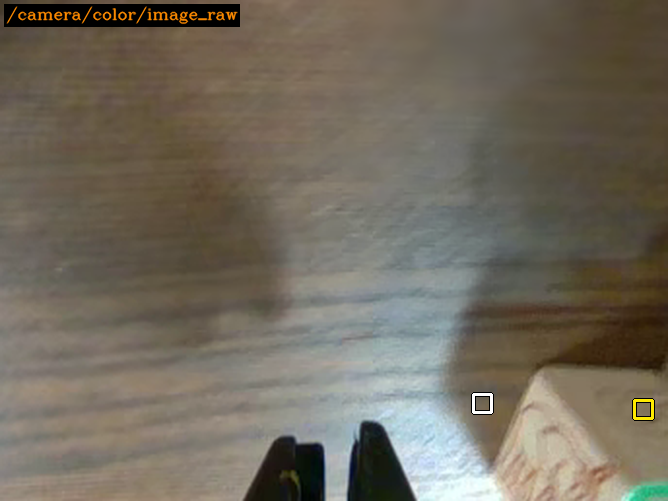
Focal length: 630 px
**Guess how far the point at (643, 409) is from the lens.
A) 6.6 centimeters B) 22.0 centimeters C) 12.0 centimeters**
C) 12.0 centimeters

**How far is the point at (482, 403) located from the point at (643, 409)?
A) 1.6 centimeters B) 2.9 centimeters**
B) 2.9 centimeters

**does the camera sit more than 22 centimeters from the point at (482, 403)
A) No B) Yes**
A) No

